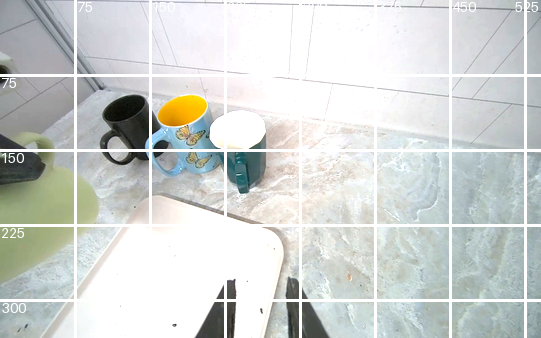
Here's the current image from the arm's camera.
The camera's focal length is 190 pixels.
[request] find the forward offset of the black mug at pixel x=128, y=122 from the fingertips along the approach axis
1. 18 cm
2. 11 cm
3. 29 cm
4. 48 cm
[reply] 3. 29 cm
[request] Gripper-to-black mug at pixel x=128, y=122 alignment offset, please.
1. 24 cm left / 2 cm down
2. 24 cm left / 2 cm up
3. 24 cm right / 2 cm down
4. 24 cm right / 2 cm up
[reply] 2. 24 cm left / 2 cm up
